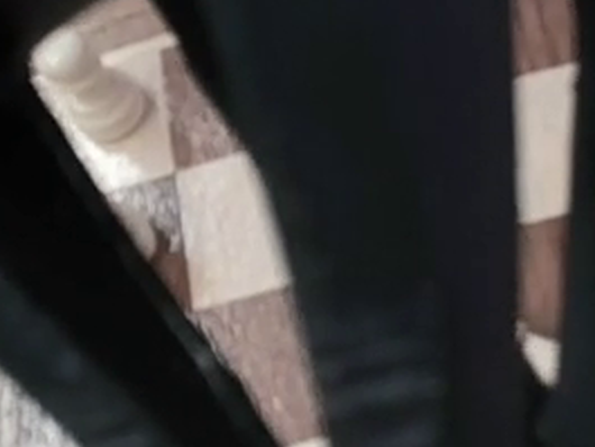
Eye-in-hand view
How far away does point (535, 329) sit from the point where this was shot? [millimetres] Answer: Looks like 202 mm.
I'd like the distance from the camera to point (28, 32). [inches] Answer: Close to 3.2 in.
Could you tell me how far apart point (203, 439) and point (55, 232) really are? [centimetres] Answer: About 1.9 cm apart.
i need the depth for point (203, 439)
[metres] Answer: Maybe 0.084 m.
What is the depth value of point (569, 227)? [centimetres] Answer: Approximately 9.3 cm.
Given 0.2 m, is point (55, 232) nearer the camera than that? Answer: yep
